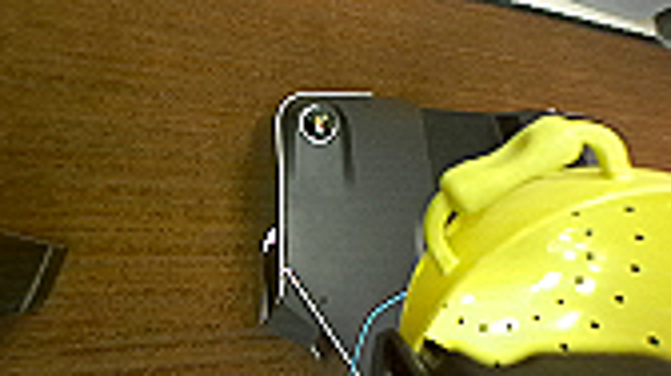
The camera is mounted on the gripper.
Looking at this photo, is pixel column 457, row 174 or pixel column 57, row 322 farther from where the picture was taken? Use a full sentence.
Answer:
Of pixel column 457, row 174 and pixel column 57, row 322, the more remote from the camera is pixel column 57, row 322.
Does the gap between the lens and pixel column 209, row 346 exceed 0.21 m?
Answer:
yes
Is it the case that pixel column 229, row 266 lies farther from the camera than pixel column 389, row 194?
Answer:
yes
How far is it from pixel column 225, row 298 over to pixel column 389, row 194? Roughly is fine. Use a full sentence.
Answer:
From pixel column 225, row 298 to pixel column 389, row 194 it is 0.27 m.
Estimate the real-world distance between pixel column 57, row 322 and pixel column 229, row 266. Roughly is fine. Reply in plain English.
Answer:
Straight-line distance, pixel column 57, row 322 to pixel column 229, row 266: 0.30 m.
I'd like the distance from the camera to pixel column 225, row 298. Roughly is fine. Use a full sentence.
Answer:
Pixel column 225, row 298 appears at a camera distance of 0.49 m.
So how far away from us is pixel column 369, row 130 in this picture? Roughly is fine. Use a full sentence.
Answer:
Along the camera's viewing axis, pixel column 369, row 130 is 0.56 m out.
distance pixel column 369, row 130 and pixel column 209, row 346
Roughly is fine. Use a full sentence.
Answer:
distance from pixel column 369, row 130 to pixel column 209, row 346 is roughly 0.39 m
